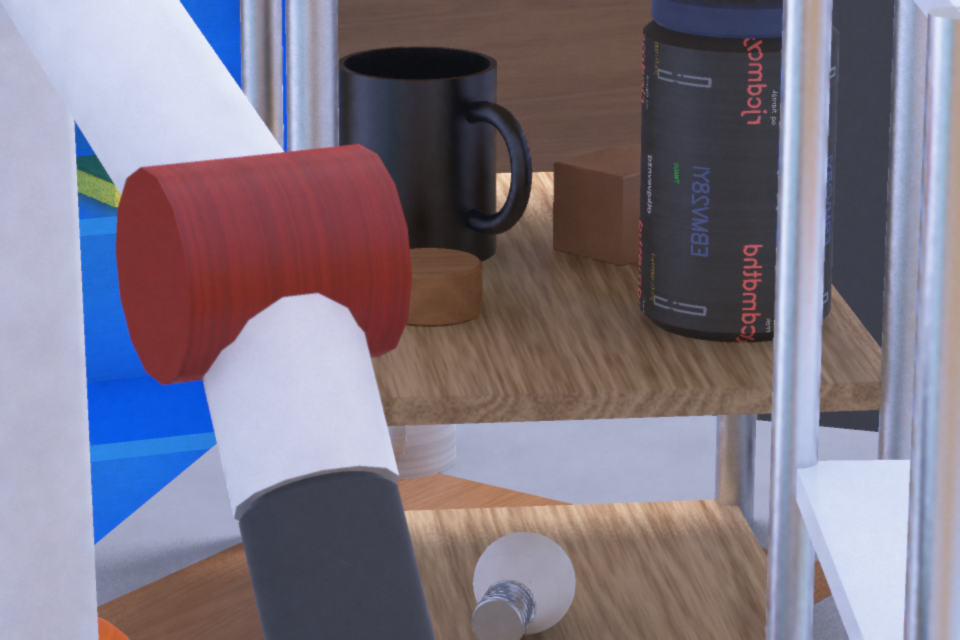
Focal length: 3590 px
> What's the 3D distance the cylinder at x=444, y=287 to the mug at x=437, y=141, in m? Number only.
0.10
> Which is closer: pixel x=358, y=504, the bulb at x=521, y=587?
pixel x=358, y=504
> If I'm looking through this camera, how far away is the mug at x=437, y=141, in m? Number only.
1.66
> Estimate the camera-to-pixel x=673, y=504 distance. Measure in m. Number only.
1.91
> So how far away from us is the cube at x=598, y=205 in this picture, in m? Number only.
1.68
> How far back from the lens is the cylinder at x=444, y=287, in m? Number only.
1.58
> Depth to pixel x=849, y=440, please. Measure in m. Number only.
2.05
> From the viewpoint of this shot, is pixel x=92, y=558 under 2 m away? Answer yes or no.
Yes.
